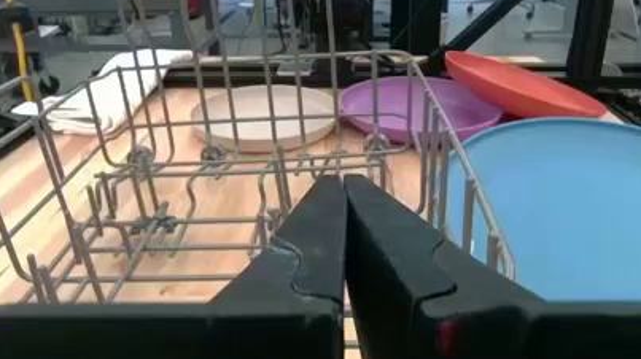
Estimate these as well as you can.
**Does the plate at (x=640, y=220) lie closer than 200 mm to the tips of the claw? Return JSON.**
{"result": false}

